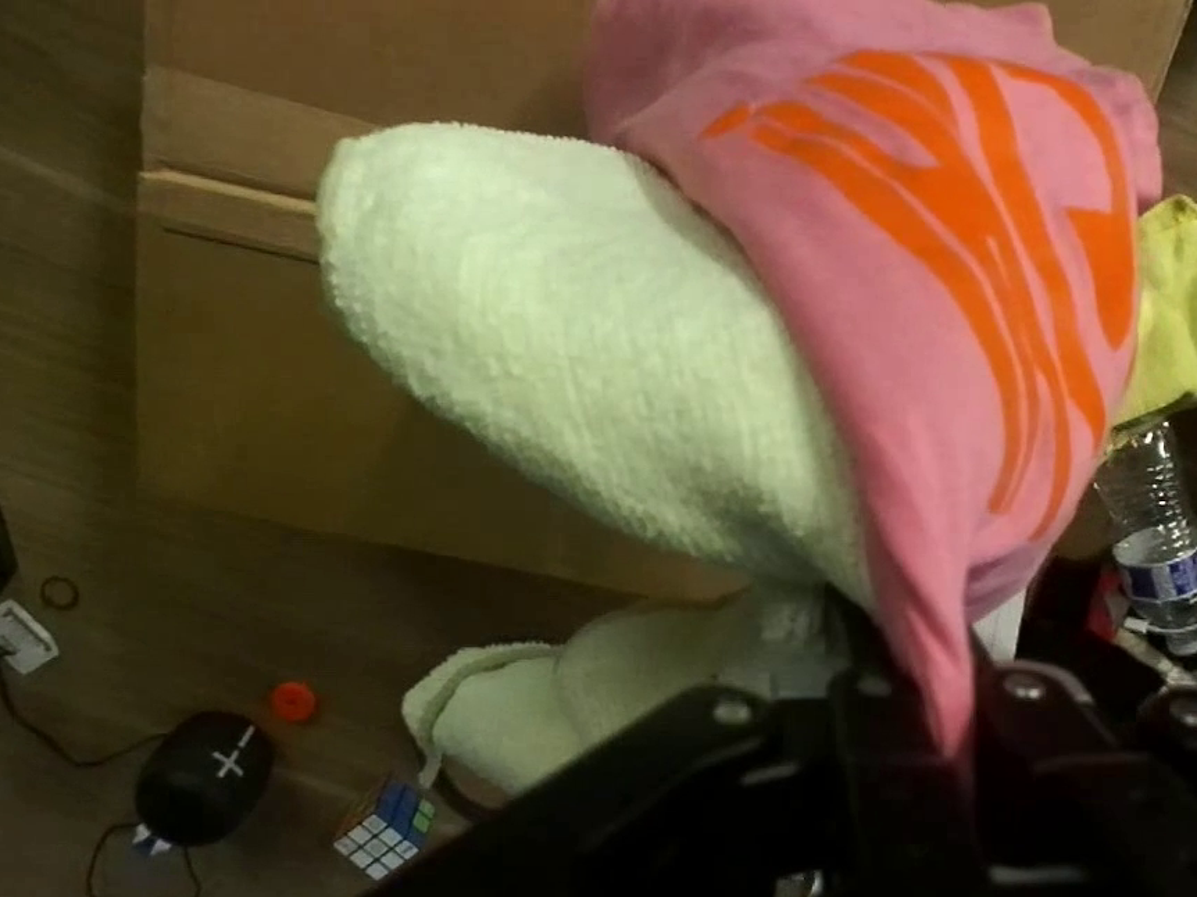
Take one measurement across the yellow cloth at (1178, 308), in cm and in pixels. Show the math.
Actual span ≈ 15.2 cm
Endpoints: (1168, 408), (1190, 198)
Apparent span = sqrt((1190 - 1168)^2 + (408 - 198)^2) = 211 px
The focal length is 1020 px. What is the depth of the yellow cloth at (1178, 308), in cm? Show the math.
Depth = focal length * actual span / apparent span = 1020 * 15.2 / 211 = 73.5 cm
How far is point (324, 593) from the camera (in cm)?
87.4
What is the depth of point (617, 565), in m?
0.568
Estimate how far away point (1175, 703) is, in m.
0.122
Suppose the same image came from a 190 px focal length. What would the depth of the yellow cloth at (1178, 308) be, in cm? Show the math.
Depth = focal length * actual span / apparent span = 190 * 15.2 / 211 = 13.7 cm
